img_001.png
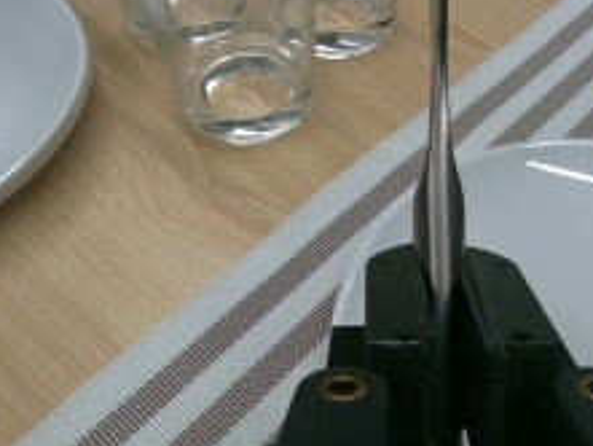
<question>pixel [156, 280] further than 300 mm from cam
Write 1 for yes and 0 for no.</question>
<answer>0</answer>
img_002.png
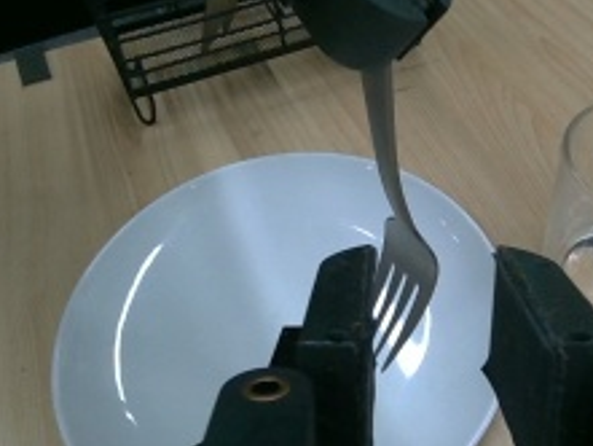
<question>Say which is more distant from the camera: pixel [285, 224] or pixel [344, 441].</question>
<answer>pixel [285, 224]</answer>
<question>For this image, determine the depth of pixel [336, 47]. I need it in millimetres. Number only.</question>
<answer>115</answer>
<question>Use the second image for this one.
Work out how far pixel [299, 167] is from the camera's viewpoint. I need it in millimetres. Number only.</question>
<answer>323</answer>
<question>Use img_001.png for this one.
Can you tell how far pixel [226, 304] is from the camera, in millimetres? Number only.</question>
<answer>222</answer>
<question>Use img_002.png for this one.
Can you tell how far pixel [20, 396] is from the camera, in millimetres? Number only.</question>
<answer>282</answer>
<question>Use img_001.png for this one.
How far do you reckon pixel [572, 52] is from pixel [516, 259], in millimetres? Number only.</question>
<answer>147</answer>
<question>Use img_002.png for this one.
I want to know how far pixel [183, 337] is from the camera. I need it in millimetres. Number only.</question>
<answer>279</answer>
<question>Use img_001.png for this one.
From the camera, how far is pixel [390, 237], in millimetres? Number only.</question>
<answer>214</answer>
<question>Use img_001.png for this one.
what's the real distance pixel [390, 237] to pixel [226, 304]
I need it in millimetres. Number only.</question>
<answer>66</answer>
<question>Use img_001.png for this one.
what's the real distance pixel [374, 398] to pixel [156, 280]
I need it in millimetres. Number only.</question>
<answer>176</answer>
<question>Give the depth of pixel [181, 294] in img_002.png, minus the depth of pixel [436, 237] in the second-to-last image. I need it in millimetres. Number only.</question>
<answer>198</answer>
